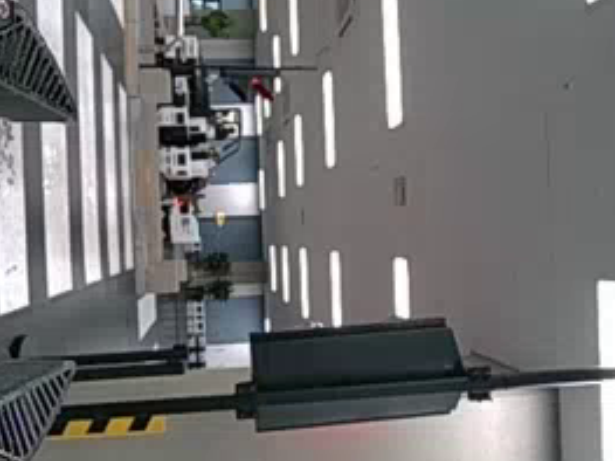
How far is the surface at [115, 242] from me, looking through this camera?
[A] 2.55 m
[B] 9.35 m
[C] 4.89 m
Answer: [C] 4.89 m
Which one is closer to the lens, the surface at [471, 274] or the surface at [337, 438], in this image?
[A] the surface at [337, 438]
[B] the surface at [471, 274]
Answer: [A] the surface at [337, 438]
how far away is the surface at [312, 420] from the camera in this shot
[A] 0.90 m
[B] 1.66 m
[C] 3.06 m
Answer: [B] 1.66 m
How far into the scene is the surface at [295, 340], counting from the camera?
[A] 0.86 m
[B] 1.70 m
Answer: [B] 1.70 m
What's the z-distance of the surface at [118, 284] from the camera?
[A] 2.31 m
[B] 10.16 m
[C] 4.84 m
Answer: [C] 4.84 m
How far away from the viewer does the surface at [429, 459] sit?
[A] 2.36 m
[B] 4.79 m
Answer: [A] 2.36 m
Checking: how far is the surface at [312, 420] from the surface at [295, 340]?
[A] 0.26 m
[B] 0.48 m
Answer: [A] 0.26 m
